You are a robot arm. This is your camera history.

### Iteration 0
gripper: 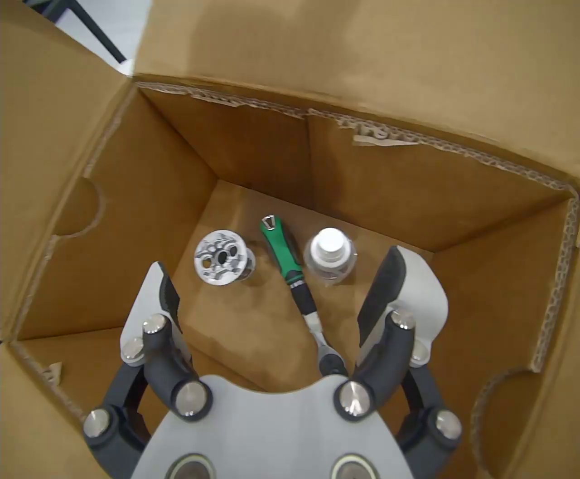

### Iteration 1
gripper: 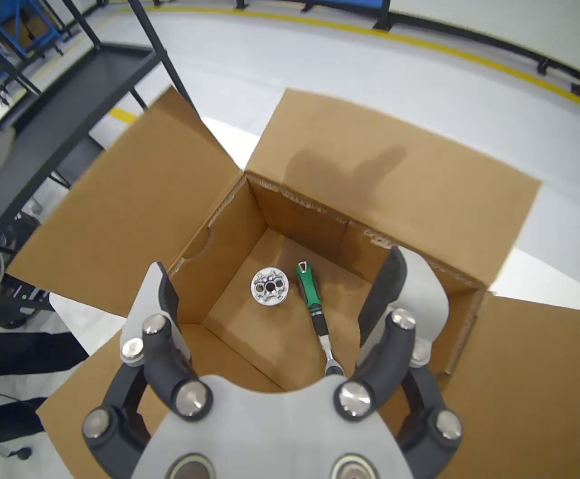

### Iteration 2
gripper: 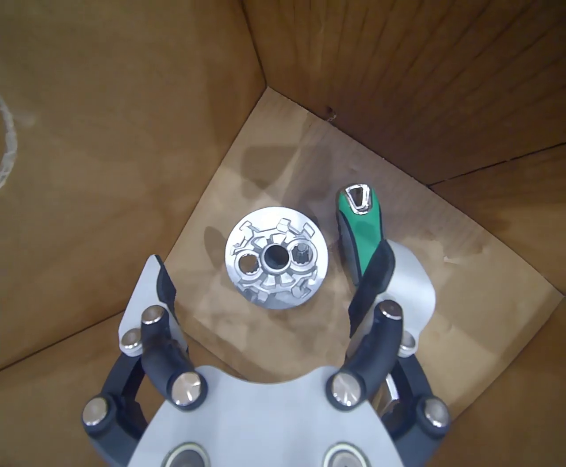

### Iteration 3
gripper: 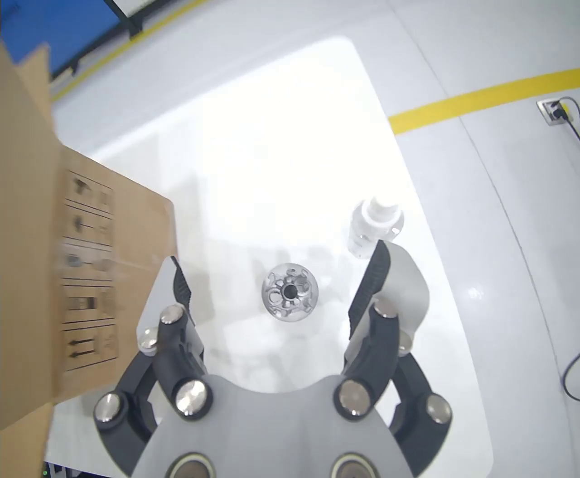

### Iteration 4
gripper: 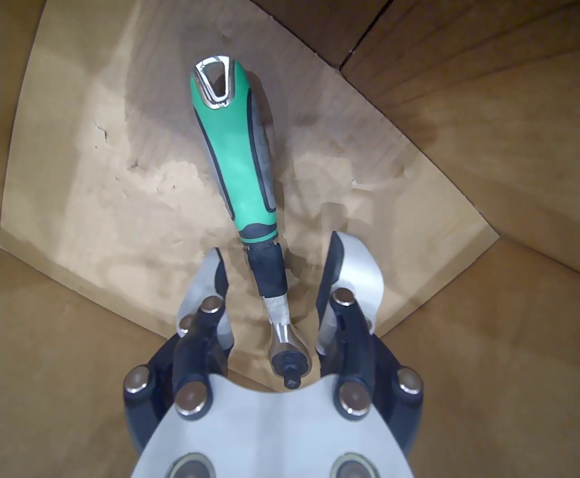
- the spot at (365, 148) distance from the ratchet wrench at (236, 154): 72 mm
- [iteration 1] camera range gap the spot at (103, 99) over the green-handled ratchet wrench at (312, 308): 161 mm
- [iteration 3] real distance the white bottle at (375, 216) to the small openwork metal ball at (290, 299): 116 mm
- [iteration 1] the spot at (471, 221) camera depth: 209 mm
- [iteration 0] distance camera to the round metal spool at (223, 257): 230 mm
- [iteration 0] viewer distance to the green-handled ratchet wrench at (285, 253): 253 mm
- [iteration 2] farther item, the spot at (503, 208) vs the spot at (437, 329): the spot at (437, 329)
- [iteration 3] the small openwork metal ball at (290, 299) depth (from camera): 219 mm
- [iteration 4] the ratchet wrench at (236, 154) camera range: 100 mm
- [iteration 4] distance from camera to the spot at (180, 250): 150 mm
